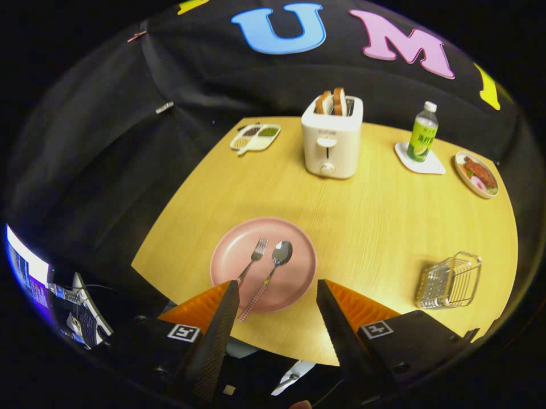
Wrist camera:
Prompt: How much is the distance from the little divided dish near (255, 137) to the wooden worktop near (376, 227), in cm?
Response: 51.7

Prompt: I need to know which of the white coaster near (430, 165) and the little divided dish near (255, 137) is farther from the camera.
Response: little divided dish

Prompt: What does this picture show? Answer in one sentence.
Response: A robot gripper is above a wooden table set with a pink plate and cutlery, a white toaster, a green bottle, a wire basket and some small dishes.

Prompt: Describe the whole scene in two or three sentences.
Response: A light wooden table stands in front of a black cloth backdrop with large colourful letters on it. On the table are a pink plate with a fork and spoon, a white toaster with bread in it, a small divided dish, a bottle with a green label, a plate of food and a metal wire basket. The two jaws of a gripper, with orange parts and black-and-white markers, reach in from the bottom of the view.

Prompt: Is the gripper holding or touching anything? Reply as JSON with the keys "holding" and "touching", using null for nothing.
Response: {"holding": null, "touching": null}

